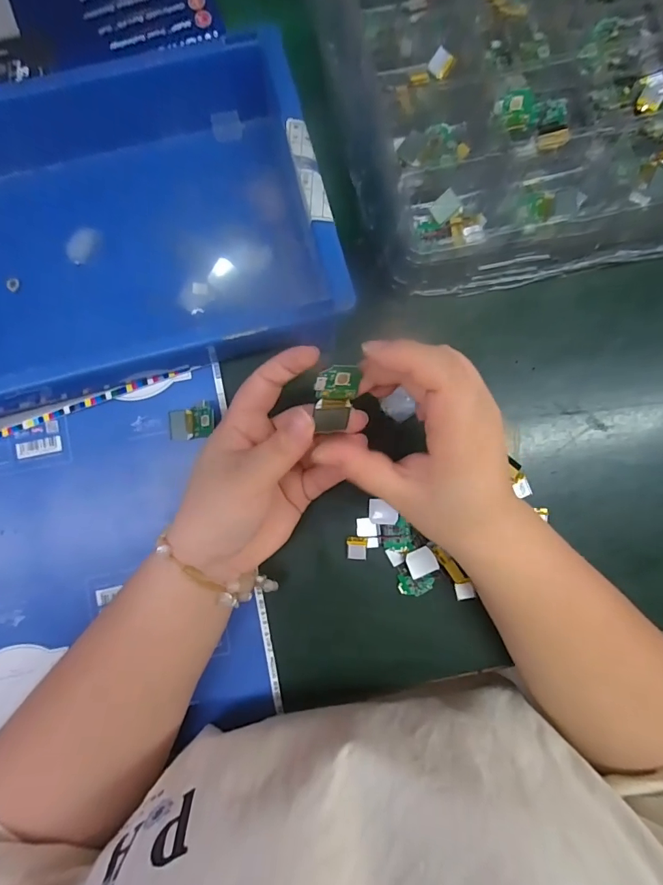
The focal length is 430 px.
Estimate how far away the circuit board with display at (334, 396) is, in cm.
22.4
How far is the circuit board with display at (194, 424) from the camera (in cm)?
31.1
